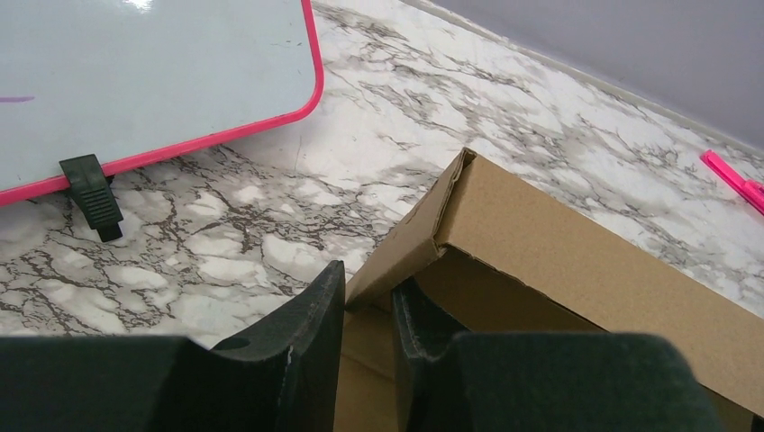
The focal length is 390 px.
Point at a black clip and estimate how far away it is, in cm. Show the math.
Pixel: (91, 193)
Endpoints: (77, 157), (109, 240)
Apparent span = sqrt((109 - 77)**2 + (240 - 157)**2) = 89 px
True span ~ 4.1 cm
Distance = focal length * true span / apparent span = 390 * 4.1 / 89 = 18.0 cm
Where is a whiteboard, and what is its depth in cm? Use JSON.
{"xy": [136, 76], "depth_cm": 17.6}
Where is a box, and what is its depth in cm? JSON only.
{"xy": [515, 263], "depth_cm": 9.0}
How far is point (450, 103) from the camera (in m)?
0.352
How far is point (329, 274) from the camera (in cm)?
12.7
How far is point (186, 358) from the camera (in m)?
0.038
